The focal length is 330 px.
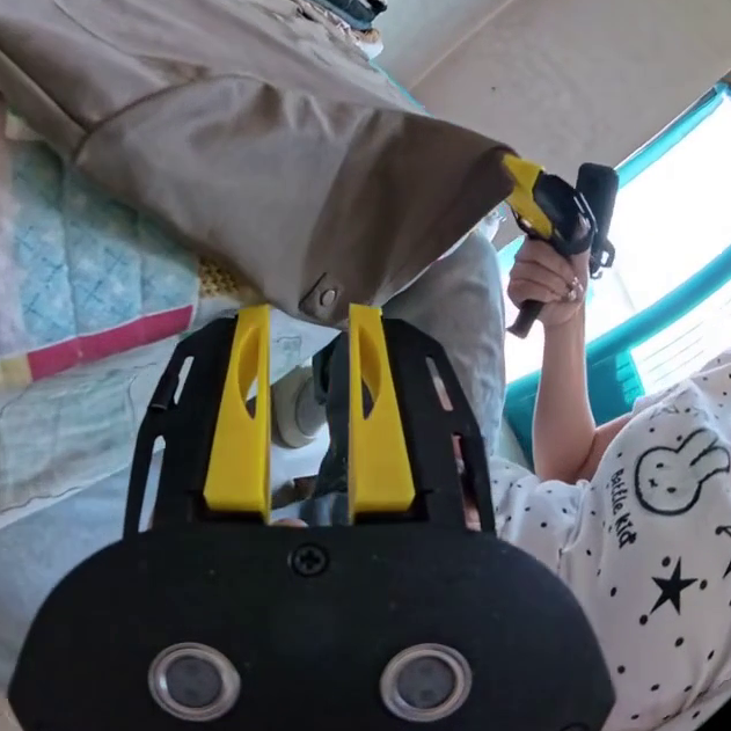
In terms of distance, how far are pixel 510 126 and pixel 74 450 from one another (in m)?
1.90

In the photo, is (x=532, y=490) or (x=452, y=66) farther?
(x=452, y=66)

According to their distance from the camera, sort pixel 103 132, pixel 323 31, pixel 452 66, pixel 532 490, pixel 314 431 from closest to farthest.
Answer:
pixel 103 132 < pixel 532 490 < pixel 323 31 < pixel 314 431 < pixel 452 66

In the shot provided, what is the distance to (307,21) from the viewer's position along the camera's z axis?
0.31 meters

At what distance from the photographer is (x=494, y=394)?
45.1 cm

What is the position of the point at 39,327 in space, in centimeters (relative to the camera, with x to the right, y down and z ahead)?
(-10.4, -0.7, 7.1)

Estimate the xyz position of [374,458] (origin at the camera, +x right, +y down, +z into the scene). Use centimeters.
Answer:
(0.2, 2.1, 7.5)

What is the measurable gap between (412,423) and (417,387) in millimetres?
12

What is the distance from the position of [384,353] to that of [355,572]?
61 mm

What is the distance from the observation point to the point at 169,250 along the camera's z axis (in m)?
0.10

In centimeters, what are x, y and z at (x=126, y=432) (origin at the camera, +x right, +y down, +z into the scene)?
(-12.6, 4.2, 14.6)

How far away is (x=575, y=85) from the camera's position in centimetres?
103.9

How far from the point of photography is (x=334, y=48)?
0.35 m

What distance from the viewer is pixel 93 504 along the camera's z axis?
0.12m

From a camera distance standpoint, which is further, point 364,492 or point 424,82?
point 424,82

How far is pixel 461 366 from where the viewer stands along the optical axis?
0.44 metres

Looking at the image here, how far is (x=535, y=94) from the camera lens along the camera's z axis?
1147 millimetres

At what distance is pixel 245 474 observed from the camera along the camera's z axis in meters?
0.07

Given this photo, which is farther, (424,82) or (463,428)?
(424,82)

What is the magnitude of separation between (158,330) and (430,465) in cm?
11.4

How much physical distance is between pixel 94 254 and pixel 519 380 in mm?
1944

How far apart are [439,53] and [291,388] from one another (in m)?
1.80

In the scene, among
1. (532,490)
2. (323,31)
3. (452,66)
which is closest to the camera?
(532,490)
